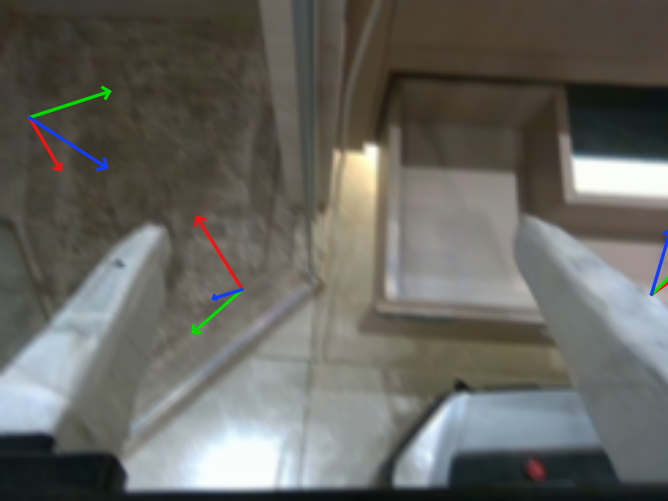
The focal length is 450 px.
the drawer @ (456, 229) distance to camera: 794 millimeters
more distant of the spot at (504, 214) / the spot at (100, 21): The spot at (100, 21)
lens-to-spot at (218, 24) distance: 1182 millimeters
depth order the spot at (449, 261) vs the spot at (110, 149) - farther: The spot at (110, 149)
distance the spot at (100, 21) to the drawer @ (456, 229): 1064 millimeters
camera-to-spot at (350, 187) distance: 1054 millimeters
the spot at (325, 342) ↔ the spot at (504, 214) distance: 435 millimeters
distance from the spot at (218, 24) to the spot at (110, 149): 446 millimeters
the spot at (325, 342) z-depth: 960 millimeters
